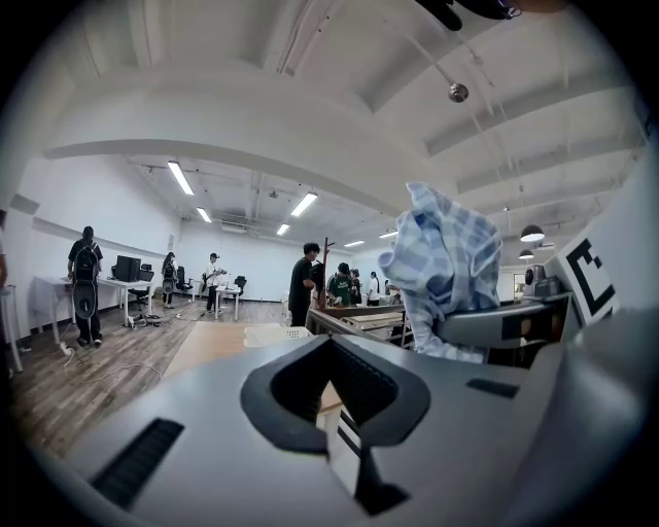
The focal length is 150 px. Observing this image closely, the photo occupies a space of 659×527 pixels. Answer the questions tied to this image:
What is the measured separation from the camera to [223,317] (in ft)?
11.07

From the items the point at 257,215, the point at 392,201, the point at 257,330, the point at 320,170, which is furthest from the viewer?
the point at 257,215

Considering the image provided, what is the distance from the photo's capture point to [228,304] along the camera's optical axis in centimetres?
475.8

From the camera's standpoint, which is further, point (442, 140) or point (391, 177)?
point (442, 140)

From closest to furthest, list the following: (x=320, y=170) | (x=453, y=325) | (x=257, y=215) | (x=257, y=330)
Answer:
(x=453, y=325)
(x=257, y=330)
(x=320, y=170)
(x=257, y=215)

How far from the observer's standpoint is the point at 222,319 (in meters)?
3.22

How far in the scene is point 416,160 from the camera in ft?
6.58

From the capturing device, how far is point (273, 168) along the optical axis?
1.11 meters

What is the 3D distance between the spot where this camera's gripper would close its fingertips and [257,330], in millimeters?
849

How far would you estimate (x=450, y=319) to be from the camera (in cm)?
10.8

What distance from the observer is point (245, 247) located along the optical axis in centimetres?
569.1

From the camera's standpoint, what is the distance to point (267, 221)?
5796mm

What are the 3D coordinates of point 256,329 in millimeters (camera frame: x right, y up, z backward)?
(-403, -377, -775)

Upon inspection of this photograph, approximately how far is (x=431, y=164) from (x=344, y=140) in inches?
81.65

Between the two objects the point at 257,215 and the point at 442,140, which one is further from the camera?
the point at 257,215

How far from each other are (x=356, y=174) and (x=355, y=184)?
12.4 cm

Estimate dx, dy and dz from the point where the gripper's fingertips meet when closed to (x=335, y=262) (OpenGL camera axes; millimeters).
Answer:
(227, 22, -6374)

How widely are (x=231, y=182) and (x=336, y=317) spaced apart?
3960mm

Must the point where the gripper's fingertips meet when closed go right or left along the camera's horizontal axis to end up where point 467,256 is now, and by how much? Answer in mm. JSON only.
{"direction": "right", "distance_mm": 111}

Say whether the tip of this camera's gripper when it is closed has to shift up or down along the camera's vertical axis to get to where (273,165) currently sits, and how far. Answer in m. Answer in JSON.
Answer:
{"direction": "up", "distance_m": 0.829}

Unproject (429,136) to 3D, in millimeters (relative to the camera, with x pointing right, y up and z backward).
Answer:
(1750, 2203, -1977)

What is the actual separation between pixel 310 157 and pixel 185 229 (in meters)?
6.45

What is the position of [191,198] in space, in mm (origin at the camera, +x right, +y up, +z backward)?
(-4224, 1961, -3596)

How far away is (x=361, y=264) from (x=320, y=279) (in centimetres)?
496.8

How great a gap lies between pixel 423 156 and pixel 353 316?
2837mm

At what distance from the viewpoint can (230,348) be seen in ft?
2.74

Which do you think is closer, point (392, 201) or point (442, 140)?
point (392, 201)
